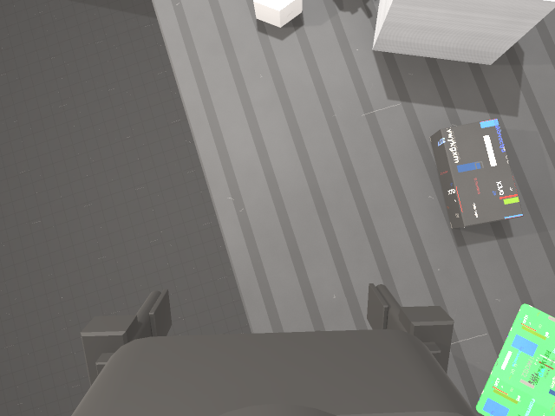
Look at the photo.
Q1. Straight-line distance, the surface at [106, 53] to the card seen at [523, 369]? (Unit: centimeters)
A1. Between the surface at [106, 53] and the card seen at [523, 369], the distance is 144.4 centimeters.

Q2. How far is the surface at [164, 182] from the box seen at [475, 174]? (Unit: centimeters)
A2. Straight-line distance, the surface at [164, 182] to the box seen at [475, 174]: 106.9 centimeters.

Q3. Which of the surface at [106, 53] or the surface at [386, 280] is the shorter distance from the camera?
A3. The surface at [106, 53] and the surface at [386, 280] differ in depth, and the closer of them is the surface at [386, 280].

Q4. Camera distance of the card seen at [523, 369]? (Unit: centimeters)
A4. Looking through the camera, the card seen at [523, 369] is about 23.8 centimeters away.

